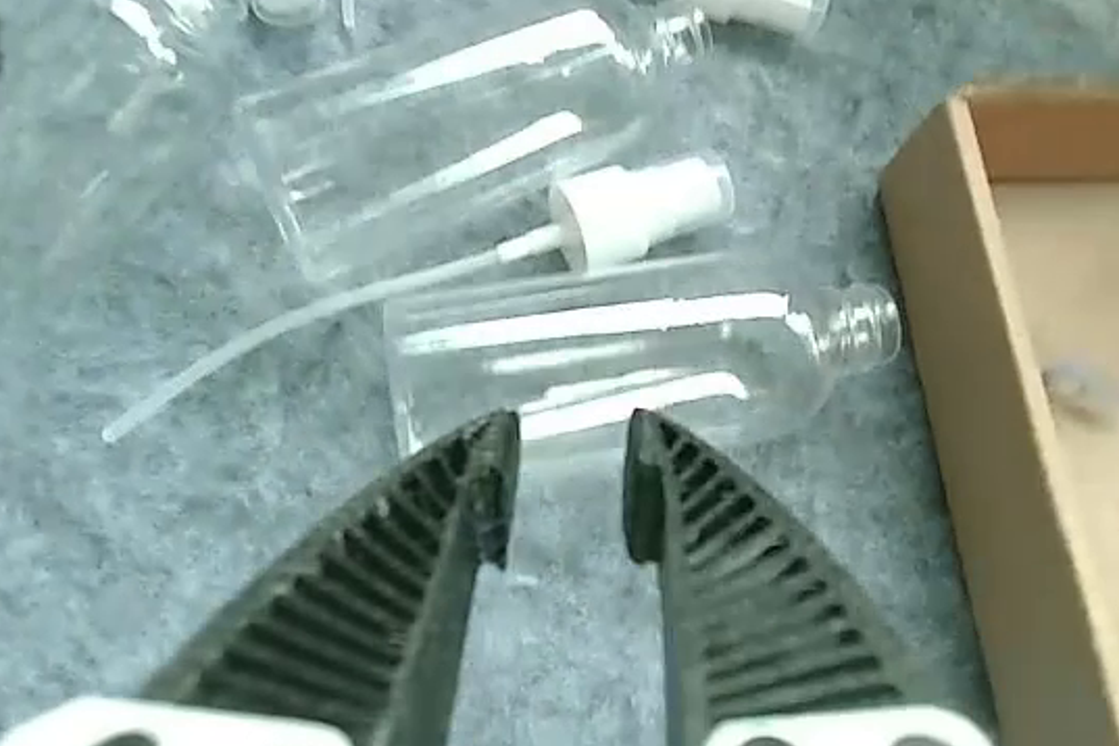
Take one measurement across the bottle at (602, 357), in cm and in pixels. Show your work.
Actual size ≈ 12.5 cm
Edges: (391, 376), (899, 332)
Apparent size = √((899 - 391)² + (376 - 332)²) = 510 px
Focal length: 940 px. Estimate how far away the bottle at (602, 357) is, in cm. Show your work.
Depth = focal length × actual size / apparent size = 940 × 12.5 / 510 = 23.0 cm
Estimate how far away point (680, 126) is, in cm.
25.1
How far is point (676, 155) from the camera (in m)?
0.247
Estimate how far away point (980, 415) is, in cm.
20.8
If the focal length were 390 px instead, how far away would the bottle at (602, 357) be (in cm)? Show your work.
Depth = focal length × actual size / apparent size = 390 × 12.5 / 510 = 9.6 cm
